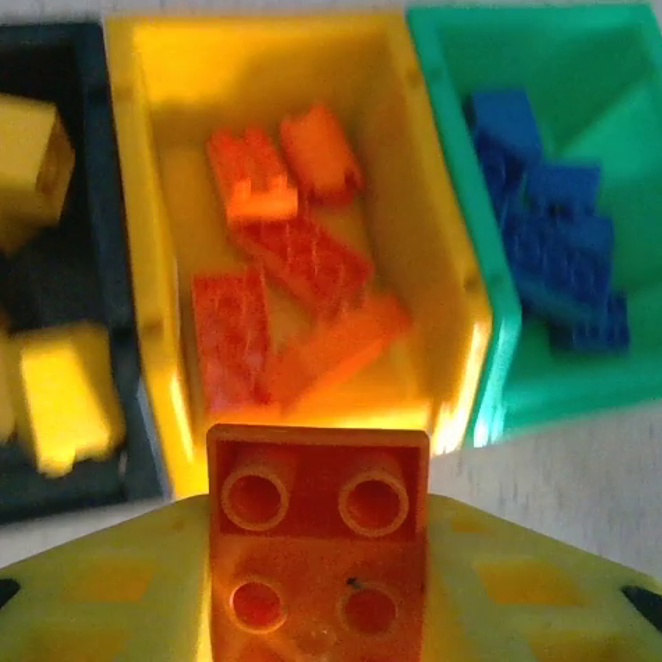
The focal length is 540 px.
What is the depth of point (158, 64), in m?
0.216
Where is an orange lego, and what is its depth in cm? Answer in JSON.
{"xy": [319, 509], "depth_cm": 7.8}
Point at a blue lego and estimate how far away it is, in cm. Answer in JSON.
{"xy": [602, 335], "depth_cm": 26.3}
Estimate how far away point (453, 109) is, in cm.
21.4
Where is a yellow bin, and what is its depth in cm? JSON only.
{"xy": [193, 75], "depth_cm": 22.5}
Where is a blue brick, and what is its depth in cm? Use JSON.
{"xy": [562, 282], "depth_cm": 24.2}
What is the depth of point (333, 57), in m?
0.230
